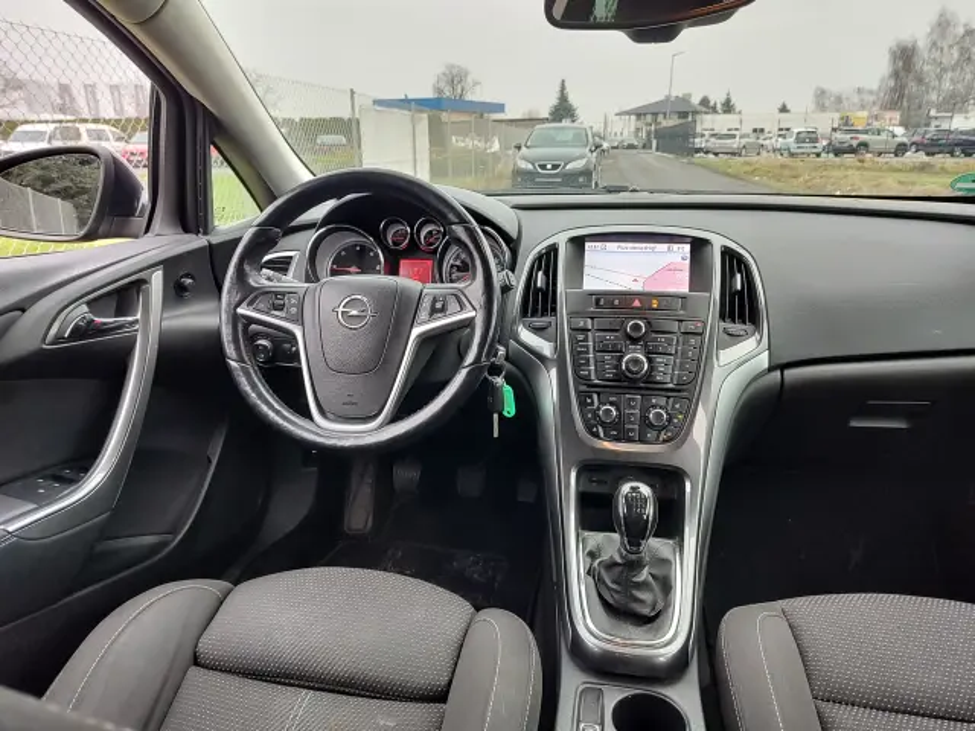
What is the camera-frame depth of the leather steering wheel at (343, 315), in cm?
87.7
